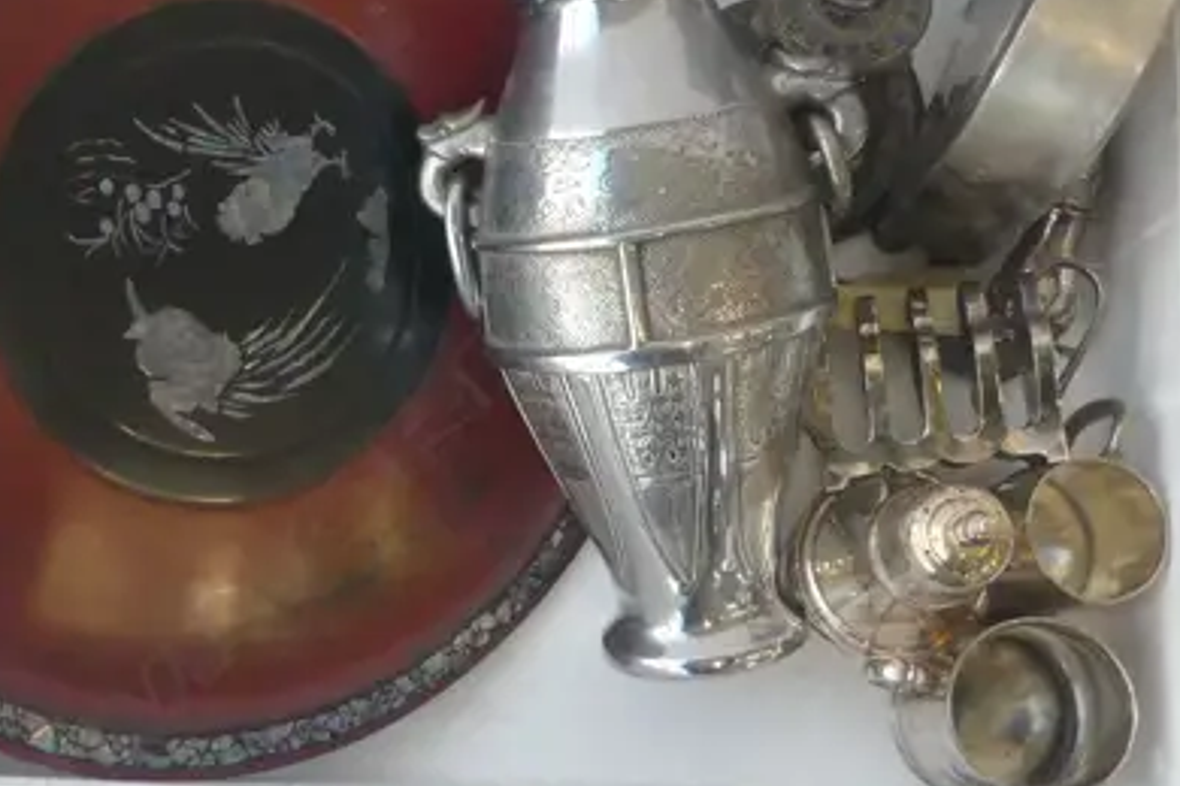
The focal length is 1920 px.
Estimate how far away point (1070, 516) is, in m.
0.653
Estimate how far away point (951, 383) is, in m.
0.659
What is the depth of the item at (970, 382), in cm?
68.9
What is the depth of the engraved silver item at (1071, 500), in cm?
67.7
